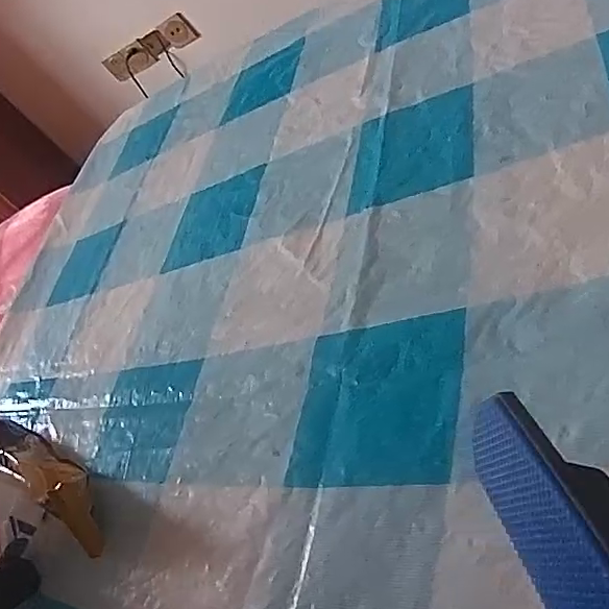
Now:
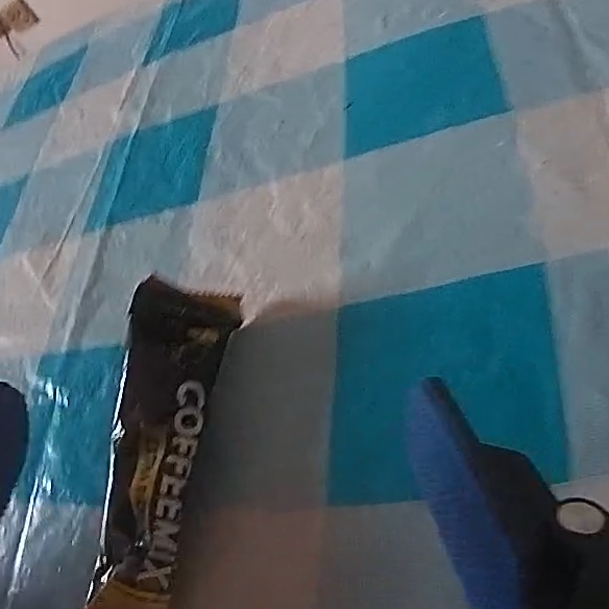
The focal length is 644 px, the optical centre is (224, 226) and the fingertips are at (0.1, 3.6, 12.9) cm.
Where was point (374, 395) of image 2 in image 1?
out of view
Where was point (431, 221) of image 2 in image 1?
out of view
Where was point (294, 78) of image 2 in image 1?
[549, 54]
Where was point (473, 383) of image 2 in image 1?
out of view
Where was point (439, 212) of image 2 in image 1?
out of view
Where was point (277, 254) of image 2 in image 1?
[573, 219]
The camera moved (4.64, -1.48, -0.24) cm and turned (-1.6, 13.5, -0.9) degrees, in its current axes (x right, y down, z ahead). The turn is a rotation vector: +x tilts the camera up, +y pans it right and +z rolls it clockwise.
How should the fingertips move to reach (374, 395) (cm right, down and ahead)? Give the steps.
Same point in image 1: out of view, so can't triangulate
Depth ≈ 15.0 cm
Right of the camera ≈ 3.7 cm
Down from the camera ≈ 4.1 cm
From the fingertips = (right, down, depth) - fingertips = (3.7, 4.1, 15.0) - (0.1, 3.6, 12.9) = (3.6, 0.5, 2.1) cm
Between the fingers? no
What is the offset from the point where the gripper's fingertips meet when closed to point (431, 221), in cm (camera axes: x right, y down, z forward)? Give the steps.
Same point in image 1: out of view, so can't triangulate
Depth ≈ 17.3 cm
Right of the camera = (x - centre x) · depth / focal length = (431 - 224) · 17.3 / 644 = 5.6 cm
Down from the camera = (y - centre y) · depth / focal length = (221 - 226) · 17.3 / 644 = -0.1 cm
From the fingertips = (right, down, depth) - fingertips = (5.6, -0.1, 17.3) - (0.1, 3.6, 12.9) = (5.5, -3.7, 4.4) cm
Between the fingers? no
